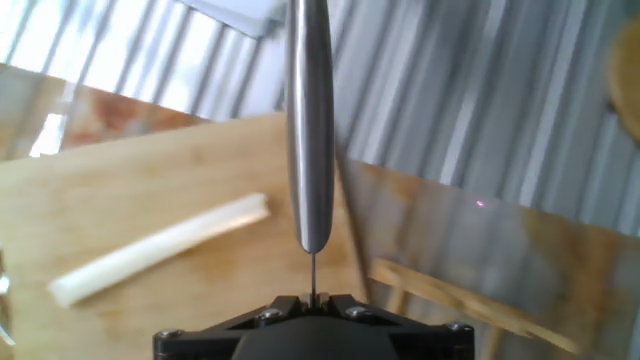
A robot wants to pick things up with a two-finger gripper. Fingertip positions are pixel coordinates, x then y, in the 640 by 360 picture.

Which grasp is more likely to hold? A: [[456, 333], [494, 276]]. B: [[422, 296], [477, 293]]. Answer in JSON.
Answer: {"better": "A", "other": "too_narrow"}

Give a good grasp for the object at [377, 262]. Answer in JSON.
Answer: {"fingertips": [[443, 316], [457, 274]]}

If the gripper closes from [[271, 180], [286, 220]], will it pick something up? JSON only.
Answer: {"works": false, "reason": "misses"}

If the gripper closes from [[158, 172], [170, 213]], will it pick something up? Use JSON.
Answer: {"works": false, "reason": "misses"}

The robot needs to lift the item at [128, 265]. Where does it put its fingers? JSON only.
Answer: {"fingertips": [[151, 222], [170, 269]]}

